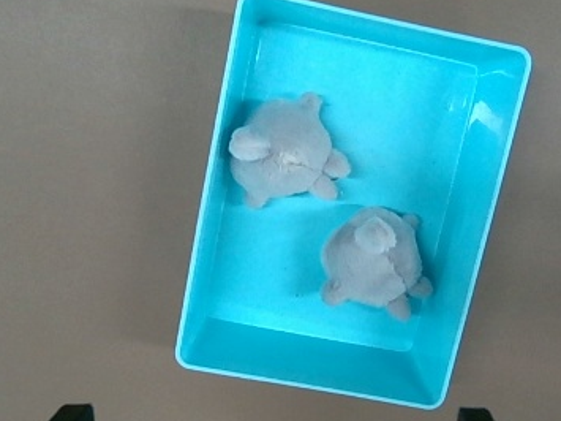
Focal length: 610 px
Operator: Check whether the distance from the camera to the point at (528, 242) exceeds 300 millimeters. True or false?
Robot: true
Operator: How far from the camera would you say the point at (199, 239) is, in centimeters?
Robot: about 52.0 centimeters
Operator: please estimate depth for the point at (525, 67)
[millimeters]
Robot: about 488 millimeters
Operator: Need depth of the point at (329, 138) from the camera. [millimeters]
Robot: about 600 millimeters
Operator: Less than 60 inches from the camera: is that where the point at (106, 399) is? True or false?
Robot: true
